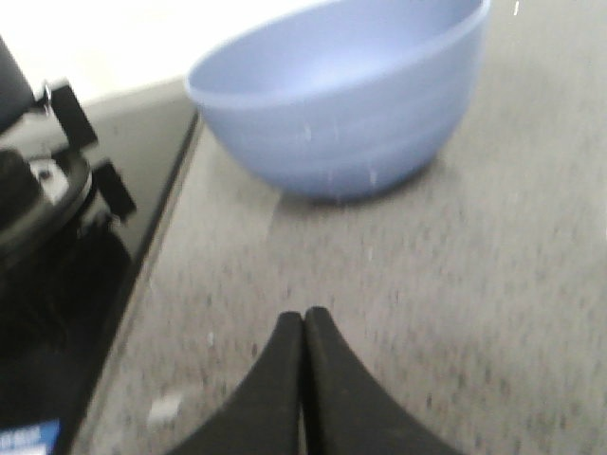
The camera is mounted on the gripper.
* **the light-blue bowl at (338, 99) offset left or right of the gripper (centimeters; use signs: + is right):** +1.1
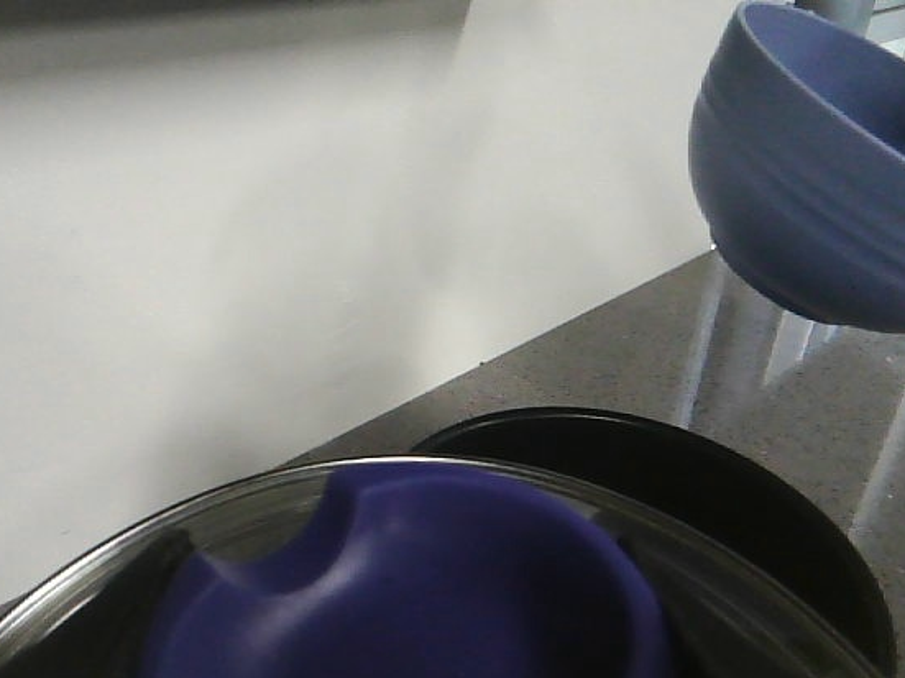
* **the light-blue bowl at (805, 146) offset left or right of the gripper (centimeters; count right as positive):** +13.0
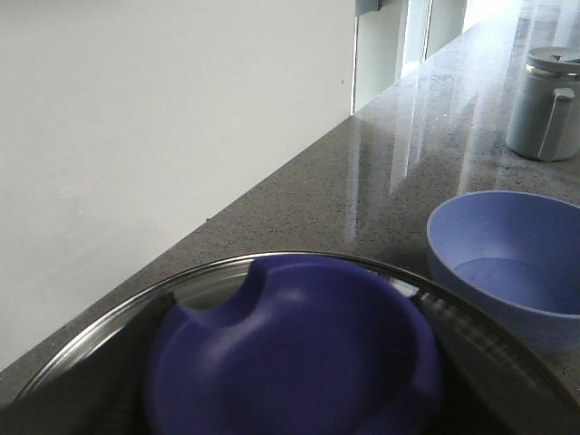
* **the light-blue bowl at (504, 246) offset left or right of the gripper (centimeters; positive means right):** +19.7
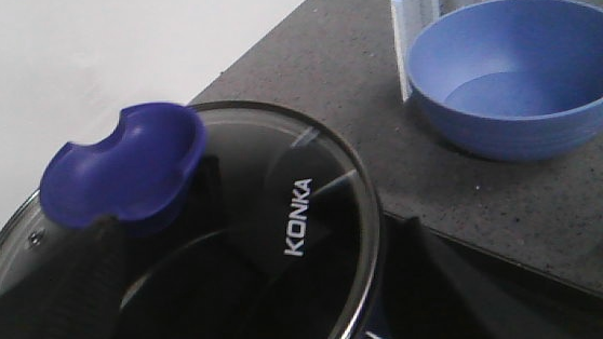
* **the light-blue bowl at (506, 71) offset left or right of the gripper (centimeters; positive means right):** +21.5
